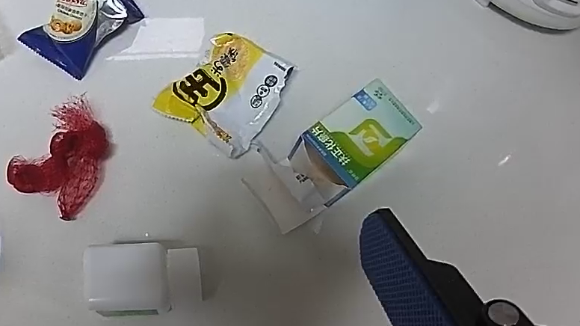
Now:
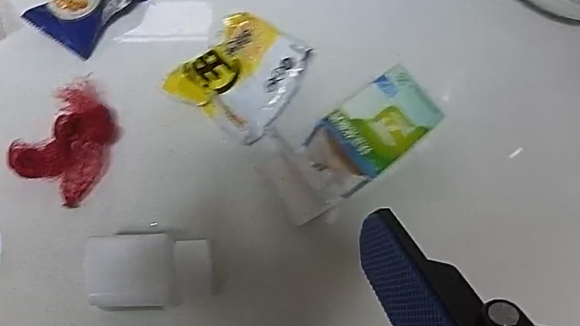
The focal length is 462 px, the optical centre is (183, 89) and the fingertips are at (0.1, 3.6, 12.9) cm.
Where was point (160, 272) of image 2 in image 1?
[154, 279]
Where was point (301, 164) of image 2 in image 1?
[285, 175]
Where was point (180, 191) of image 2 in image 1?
[172, 203]
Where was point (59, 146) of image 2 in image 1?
[56, 162]
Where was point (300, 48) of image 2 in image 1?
[283, 65]
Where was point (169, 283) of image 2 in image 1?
[162, 289]
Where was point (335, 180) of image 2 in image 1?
[317, 190]
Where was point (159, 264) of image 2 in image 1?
[153, 271]
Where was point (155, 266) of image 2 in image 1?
[149, 273]
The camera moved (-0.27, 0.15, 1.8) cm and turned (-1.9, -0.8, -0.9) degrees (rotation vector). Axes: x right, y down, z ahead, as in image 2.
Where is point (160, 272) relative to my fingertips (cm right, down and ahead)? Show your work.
Match in image 1: (154, 279)
Lens distortion: too large to triangulate
Estimated depth ≈ 22.9 cm
Right of the camera ≈ -1.2 cm
Down from the camera ≈ 9.6 cm
Offset = (right, down, depth) - fingertips = (-1.2, 9.6, 22.9) - (0.1, 3.6, 12.9) = (-1.3, 6.0, 10.0) cm
Between the fingers? no
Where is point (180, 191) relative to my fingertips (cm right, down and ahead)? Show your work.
Match in image 1: (172, 203)
Lens distortion: small
With the camera's turn undone = (172, 203) rotated by (1.9, 0.8, 0.9) degrees = (177, 187)
Shift in y = 187 - 191 = -4 px, too small to triangulate
Estimated depth ≈ 29.4 cm
Right of the camera = (x - centre x) · depth / focal length = (180 - 183) · 29.4 / 462 = -0.2 cm
Down from the camera = (y - centre y) · depth / focal length = (191 - 89) · 29.4 / 462 = 6.5 cm
Offset = (right, down, depth) - fingertips = (-0.2, 6.5, 29.4) - (0.1, 3.6, 12.9) = (-0.3, 2.9, 16.5) cm
Between the fingers? no
